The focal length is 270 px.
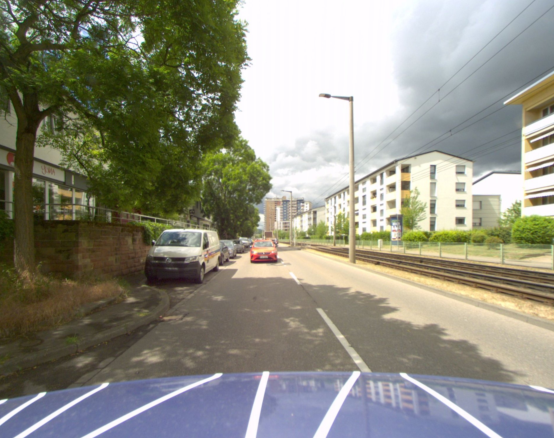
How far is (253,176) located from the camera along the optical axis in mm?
30596

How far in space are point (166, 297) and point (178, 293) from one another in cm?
66

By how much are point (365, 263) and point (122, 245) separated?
14.2 meters

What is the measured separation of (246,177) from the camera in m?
29.7

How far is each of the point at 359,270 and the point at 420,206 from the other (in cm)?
3607

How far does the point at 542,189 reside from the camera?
25.4 meters

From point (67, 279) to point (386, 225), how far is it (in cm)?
4687

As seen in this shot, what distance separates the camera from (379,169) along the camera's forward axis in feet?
162

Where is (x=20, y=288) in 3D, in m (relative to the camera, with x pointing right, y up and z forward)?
(-4.87, -1.32, 4.80)

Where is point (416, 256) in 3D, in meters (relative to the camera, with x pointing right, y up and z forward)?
(11.51, -3.12, 22.48)

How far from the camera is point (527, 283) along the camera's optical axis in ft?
33.3

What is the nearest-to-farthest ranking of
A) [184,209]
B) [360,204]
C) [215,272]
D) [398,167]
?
[184,209] < [215,272] < [398,167] < [360,204]

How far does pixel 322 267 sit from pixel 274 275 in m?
3.37

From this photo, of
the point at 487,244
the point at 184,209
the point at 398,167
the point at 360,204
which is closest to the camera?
the point at 184,209

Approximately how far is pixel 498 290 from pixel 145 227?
42.1 feet

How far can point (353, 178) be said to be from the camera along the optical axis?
1568cm

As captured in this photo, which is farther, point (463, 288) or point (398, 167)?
point (398, 167)

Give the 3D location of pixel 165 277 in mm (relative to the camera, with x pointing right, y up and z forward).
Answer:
(-3557, -1861, 8266)

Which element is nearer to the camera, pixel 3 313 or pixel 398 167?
pixel 3 313

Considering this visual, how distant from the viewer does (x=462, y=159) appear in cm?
4405

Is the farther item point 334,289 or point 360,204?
point 360,204

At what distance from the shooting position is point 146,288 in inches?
340

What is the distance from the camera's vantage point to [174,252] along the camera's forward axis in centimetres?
889
